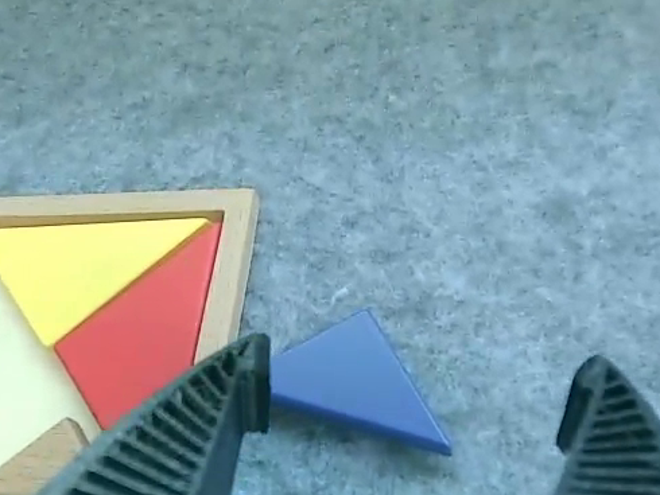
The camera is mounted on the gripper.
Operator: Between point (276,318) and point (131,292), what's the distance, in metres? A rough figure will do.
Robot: 0.05 m
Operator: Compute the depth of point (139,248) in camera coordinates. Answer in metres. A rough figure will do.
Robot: 0.21 m
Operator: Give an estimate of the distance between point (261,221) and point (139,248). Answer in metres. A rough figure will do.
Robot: 0.04 m
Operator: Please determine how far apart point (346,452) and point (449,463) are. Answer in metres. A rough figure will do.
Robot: 0.03 m
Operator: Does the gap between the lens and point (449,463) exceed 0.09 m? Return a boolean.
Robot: true
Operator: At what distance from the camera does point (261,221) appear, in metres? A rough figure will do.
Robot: 0.22 m
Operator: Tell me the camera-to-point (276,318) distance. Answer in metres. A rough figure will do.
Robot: 0.20 m
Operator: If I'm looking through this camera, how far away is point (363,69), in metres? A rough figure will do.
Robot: 0.25 m
